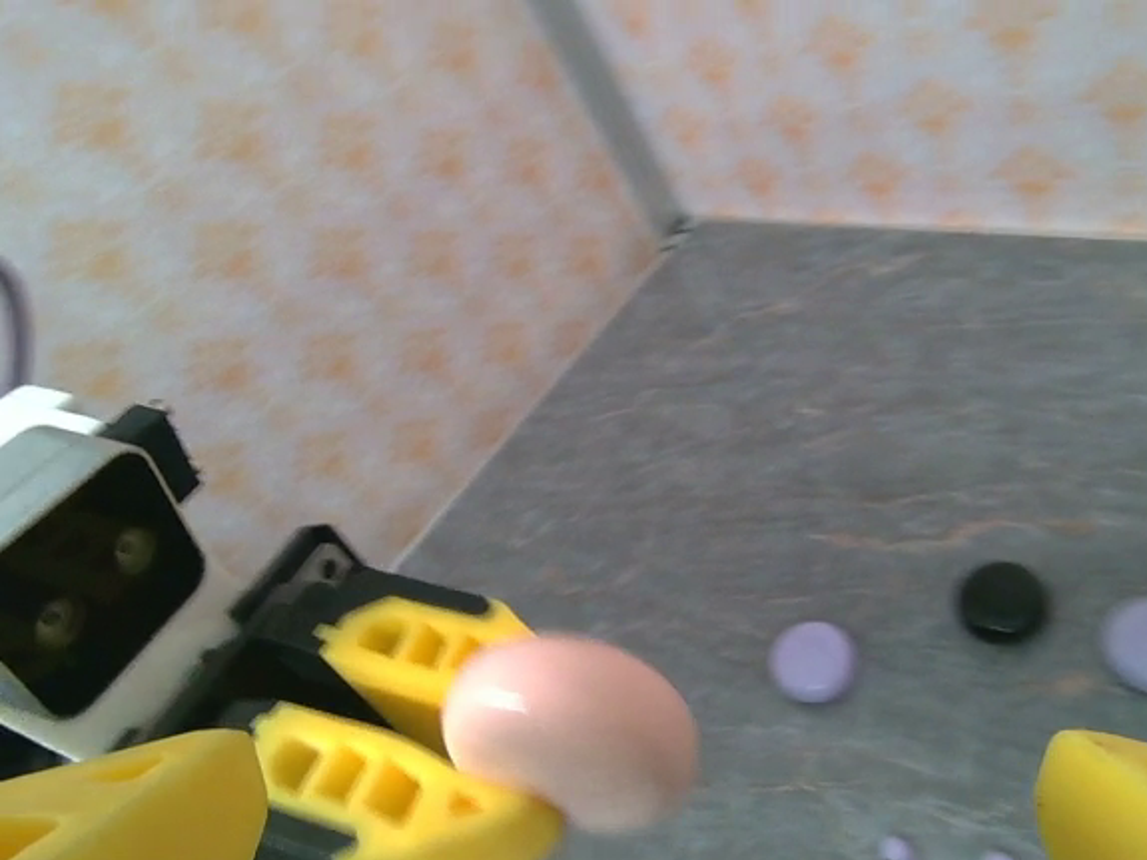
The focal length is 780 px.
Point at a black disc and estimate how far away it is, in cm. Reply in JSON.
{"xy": [1002, 601], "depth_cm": 42.8}
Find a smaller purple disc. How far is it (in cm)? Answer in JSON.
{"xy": [814, 661], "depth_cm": 45.7}
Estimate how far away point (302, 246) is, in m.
0.687
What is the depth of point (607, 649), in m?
0.144
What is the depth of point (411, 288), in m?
0.766
